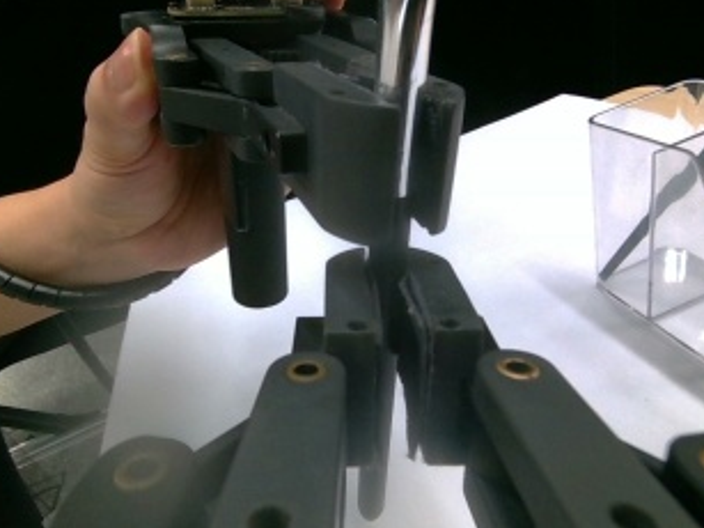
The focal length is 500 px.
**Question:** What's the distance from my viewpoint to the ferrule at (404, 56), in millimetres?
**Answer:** 83 millimetres or so.

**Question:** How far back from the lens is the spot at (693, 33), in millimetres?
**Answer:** The spot at (693, 33) sits about 1001 millimetres away.

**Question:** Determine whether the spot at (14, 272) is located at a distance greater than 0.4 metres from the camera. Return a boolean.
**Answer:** false

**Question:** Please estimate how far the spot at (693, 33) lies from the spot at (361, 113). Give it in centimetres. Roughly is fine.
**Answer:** Somewhere around 122 centimetres.

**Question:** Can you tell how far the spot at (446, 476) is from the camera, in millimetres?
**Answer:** Maybe 216 millimetres.

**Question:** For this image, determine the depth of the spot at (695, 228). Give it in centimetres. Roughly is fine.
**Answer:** 20 centimetres from the camera.

